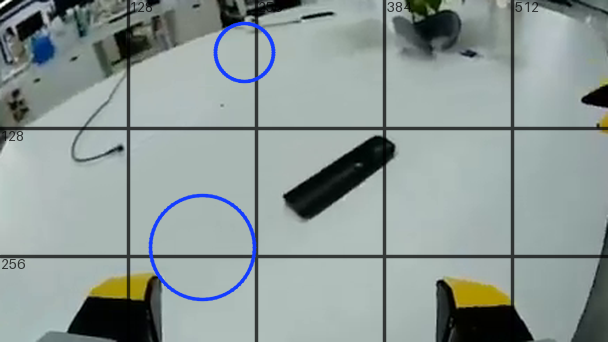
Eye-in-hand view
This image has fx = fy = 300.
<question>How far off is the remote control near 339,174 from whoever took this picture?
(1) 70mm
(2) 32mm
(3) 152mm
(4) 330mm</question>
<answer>(4) 330mm</answer>
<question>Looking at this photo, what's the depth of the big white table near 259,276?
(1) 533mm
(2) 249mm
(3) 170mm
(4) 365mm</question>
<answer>(2) 249mm</answer>
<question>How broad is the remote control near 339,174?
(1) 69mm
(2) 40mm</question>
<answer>(2) 40mm</answer>
